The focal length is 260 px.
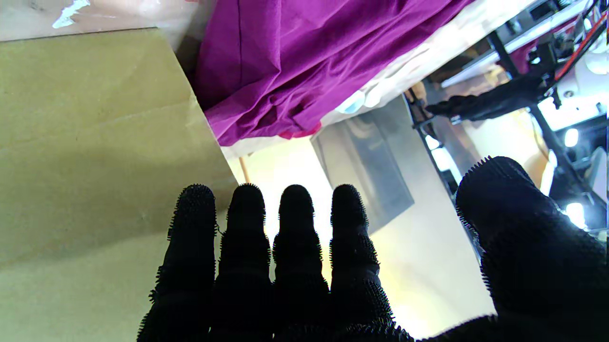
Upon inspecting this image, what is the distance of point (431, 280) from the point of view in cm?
94.4

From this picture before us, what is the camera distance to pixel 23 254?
112 mm

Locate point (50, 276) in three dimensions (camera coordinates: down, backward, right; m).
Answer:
(0.045, -0.113, -0.111)

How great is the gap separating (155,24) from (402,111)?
106.9 centimetres

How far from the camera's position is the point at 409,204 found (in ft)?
3.261

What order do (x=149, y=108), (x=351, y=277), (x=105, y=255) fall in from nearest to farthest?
(x=351, y=277) → (x=105, y=255) → (x=149, y=108)

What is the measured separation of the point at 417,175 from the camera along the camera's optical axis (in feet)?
3.439

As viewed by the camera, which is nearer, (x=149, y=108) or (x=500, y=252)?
(x=500, y=252)

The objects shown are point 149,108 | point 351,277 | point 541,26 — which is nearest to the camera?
point 351,277

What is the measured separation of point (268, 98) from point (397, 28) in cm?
18.4

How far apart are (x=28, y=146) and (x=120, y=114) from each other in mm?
42

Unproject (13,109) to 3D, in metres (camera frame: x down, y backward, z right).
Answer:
(-0.032, -0.125, -0.141)

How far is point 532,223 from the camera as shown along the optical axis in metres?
0.064

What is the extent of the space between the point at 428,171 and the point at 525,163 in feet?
5.105

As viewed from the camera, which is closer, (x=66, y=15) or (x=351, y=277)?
(x=351, y=277)

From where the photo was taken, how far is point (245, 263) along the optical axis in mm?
90

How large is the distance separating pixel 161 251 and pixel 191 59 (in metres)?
0.158

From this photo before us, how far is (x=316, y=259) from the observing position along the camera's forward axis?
10.5 centimetres

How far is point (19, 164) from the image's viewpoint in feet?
0.394

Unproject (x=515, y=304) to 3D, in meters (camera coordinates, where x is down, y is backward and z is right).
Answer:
(0.032, -0.062, 0.052)

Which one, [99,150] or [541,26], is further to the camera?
[541,26]

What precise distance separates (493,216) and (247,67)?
0.578 feet

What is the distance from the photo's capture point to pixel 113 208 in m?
0.132
